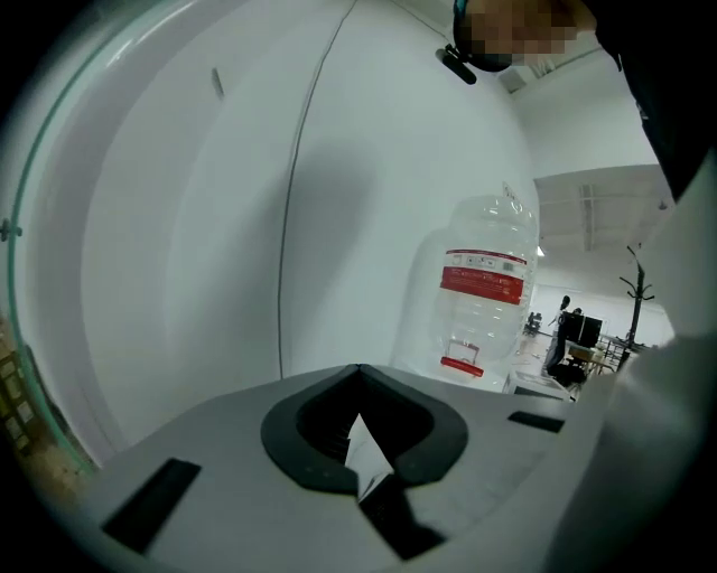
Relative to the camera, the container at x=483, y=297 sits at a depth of 32.0 centimeters.
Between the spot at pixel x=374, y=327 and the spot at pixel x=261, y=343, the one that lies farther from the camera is the spot at pixel x=374, y=327.
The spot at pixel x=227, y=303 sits 31.4 centimeters from the camera.
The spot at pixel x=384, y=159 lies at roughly 40.6 centimeters from the camera.
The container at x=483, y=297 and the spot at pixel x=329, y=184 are 43.5 centimeters apart.
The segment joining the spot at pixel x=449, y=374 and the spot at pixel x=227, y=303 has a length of 54.0 centimeters.
